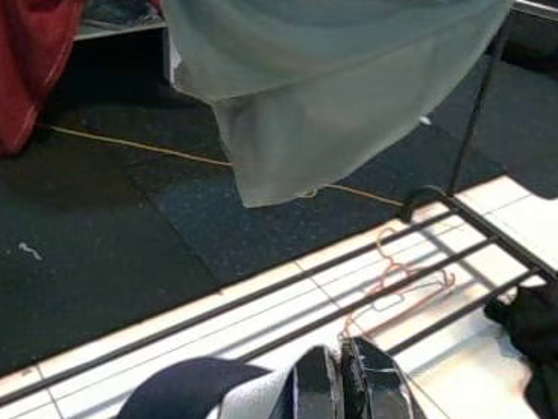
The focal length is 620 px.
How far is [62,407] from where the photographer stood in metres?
0.961

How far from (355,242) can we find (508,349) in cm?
39.4

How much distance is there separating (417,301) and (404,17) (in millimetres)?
922

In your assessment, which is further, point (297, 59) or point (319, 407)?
point (297, 59)

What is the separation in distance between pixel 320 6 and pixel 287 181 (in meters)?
0.153

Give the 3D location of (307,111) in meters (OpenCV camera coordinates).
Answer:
(0.022, -0.073, 0.464)

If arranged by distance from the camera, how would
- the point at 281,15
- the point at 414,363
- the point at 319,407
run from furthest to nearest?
the point at 414,363 → the point at 281,15 → the point at 319,407

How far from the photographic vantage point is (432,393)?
3.537 ft

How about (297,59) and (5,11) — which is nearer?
(297,59)

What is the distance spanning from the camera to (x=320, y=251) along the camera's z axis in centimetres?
133.3

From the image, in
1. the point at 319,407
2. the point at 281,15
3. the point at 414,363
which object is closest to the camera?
the point at 319,407

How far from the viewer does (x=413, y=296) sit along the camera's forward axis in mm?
1257

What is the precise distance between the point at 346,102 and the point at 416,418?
0.390 meters

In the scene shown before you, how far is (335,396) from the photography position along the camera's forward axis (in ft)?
0.292

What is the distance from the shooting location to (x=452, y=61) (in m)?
0.433

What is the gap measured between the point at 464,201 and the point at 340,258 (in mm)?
541

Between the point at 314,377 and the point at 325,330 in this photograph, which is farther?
the point at 325,330

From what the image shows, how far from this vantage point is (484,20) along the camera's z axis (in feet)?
1.353

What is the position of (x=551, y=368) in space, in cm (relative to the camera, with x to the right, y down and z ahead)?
(50.7, 29.6, 110.4)

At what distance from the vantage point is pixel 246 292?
121.5 centimetres

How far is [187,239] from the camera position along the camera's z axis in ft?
4.352

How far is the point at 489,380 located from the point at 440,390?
10.6 cm

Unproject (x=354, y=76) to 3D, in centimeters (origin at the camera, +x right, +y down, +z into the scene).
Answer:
(5.4, -9.5, 44.2)
